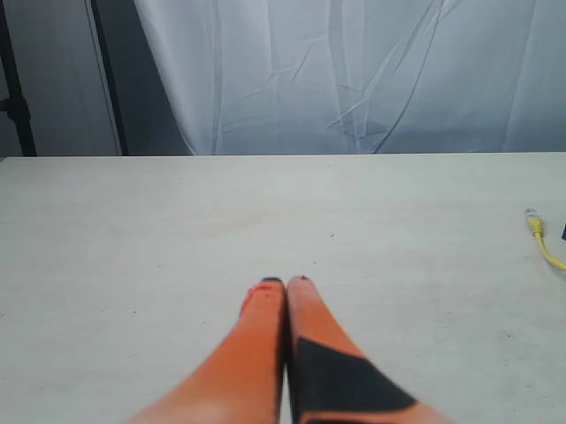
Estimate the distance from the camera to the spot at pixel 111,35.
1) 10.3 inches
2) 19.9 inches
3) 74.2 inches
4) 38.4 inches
4
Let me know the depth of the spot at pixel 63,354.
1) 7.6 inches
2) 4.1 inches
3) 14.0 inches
3
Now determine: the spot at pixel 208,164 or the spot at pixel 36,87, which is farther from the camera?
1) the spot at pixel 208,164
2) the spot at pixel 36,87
2
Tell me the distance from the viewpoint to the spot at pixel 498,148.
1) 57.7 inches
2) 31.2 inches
2
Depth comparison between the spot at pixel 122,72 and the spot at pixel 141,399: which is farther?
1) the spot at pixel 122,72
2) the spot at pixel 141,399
1
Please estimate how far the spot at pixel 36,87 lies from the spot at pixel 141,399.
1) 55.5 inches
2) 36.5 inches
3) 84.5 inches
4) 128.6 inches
2
